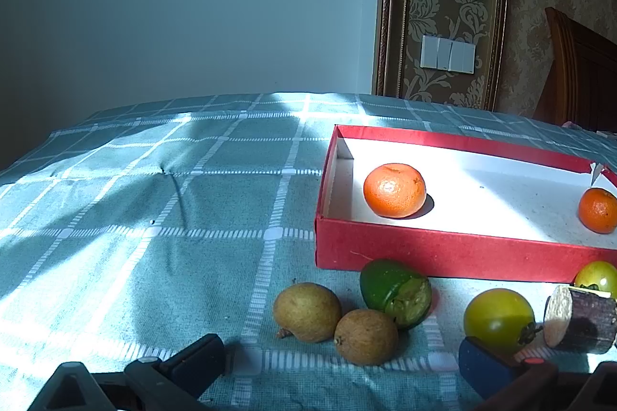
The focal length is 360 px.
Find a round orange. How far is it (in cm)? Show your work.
Position in the image: (395, 188)
Edge pixels: (363, 190), (425, 190)
Apparent size = 425 - 363 = 62 px
True size ≈ 4.4 cm
Depth = focal length * true size / apparent size = 360 * 4.4 / 62 = 25.5 cm
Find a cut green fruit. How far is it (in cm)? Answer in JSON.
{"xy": [393, 289], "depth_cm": 16.1}
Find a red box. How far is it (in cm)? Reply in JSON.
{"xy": [504, 205], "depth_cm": 28.9}
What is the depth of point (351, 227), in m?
0.186
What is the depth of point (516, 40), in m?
0.894
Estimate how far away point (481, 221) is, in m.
0.263
